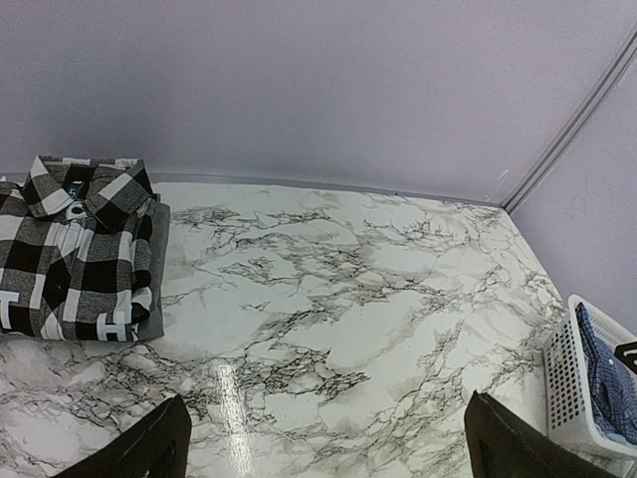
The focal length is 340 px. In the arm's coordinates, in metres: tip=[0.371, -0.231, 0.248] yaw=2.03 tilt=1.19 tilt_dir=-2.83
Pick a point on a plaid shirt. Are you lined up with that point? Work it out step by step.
Plaid shirt: pixel (76, 228)
Where the gripper would land if it went straight down: (238, 465)
Error right in the image ≈ -0.210 m
Error up in the image ≈ 0.178 m
Image right, in the arm's axes = (cos(yaw), sin(yaw)) = (cos(2.03), sin(2.03)) = (-0.443, 0.896)
Image up, in the arm's axes = (-sin(yaw), cos(yaw)) = (-0.896, -0.443)
Move = error right * image right + error up * image up = -0.210 * (-0.443, 0.896) + 0.178 * (-0.896, -0.443) = (-0.066, -0.267) m
Target = tip + move = (0.371, -0.231) + (-0.066, -0.267) = (0.305, -0.498) m
Length of the move = sqrt((-0.066)^2 + (-0.267)^2) = 0.275 m
Lined up (within 0.02 m)? 0.275 >= 0.02, so no
